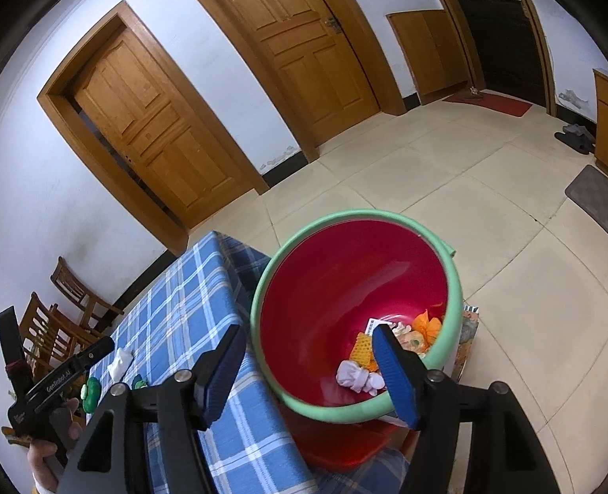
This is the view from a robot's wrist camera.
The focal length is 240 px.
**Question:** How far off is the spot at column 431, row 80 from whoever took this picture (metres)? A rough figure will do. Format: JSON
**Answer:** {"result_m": 1.54}

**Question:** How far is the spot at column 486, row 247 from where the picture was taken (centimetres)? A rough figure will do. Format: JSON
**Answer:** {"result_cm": 69}

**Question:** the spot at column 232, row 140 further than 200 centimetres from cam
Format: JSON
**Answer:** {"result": false}

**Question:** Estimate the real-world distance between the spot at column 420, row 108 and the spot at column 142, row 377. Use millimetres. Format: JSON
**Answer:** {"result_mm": 2330}

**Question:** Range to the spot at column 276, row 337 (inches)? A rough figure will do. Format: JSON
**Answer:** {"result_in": 12}

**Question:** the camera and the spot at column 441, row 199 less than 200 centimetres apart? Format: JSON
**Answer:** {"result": true}

